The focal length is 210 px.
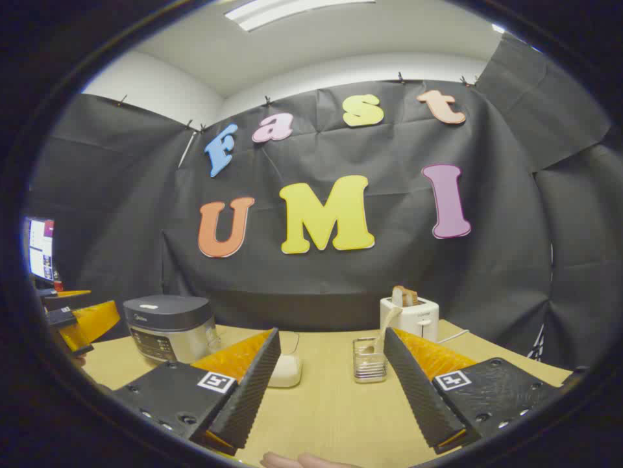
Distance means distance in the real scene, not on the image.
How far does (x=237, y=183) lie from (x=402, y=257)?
0.812m

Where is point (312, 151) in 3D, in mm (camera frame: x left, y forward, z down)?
(1, 880, -415)

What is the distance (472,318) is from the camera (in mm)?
544

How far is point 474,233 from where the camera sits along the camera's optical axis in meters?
0.586

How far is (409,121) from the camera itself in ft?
2.472

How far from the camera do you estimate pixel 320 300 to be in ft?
2.364

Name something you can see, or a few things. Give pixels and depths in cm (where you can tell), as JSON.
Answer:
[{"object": "rice cooker", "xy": [169, 329], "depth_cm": 32.6}, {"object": "white toaster", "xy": [410, 315], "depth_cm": 41.6}, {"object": "wire chopstick holder", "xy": [368, 359]}]

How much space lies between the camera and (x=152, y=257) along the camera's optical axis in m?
0.863

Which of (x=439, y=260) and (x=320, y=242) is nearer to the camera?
(x=439, y=260)

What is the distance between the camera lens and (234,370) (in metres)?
0.074

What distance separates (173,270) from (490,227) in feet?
4.727

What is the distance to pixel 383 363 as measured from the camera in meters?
0.339

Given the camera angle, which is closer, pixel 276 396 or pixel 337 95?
pixel 276 396

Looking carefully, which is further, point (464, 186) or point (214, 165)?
point (214, 165)

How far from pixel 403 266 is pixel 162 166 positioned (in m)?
1.370

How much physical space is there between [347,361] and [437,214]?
0.596 m

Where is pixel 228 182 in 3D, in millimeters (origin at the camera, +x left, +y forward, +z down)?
(414, 990, -300)

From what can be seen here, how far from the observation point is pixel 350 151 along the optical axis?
0.820 metres
